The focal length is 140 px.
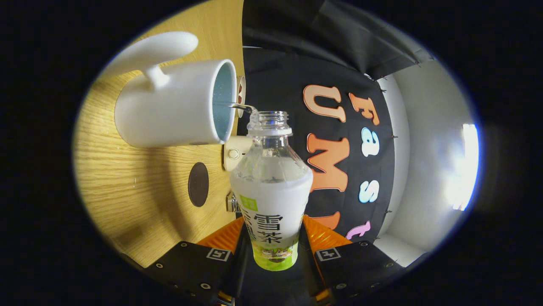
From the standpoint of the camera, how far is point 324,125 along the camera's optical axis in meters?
0.749

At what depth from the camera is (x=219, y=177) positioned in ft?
1.278

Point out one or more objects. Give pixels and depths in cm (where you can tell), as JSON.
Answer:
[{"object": "thin clear stream", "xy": [242, 106]}, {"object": "clear plastic bottle", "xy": [271, 191]}, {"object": "wooden table", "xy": [127, 191]}, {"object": "round dark brown coaster", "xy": [198, 184], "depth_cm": 23.9}, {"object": "white mug", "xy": [169, 108]}]

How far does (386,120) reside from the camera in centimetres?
93.8

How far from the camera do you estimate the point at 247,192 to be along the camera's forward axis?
0.271ft

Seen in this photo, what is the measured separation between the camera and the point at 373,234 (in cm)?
86.2

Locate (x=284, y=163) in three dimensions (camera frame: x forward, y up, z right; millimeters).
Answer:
(88, -4, 6)

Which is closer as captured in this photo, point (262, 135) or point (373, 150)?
point (262, 135)

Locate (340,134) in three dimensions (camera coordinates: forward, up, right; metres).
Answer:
(0.770, 0.163, 0.400)

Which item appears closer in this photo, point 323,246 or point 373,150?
point 323,246

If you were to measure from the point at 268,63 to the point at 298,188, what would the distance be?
38.47 inches

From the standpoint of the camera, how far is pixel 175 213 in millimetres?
145

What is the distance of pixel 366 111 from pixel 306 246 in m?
1.147

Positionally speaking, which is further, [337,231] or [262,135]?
[337,231]

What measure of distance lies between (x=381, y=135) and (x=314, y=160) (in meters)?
0.722

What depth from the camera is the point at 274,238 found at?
99 millimetres

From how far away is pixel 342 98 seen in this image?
807mm

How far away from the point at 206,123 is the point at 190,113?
0.011m
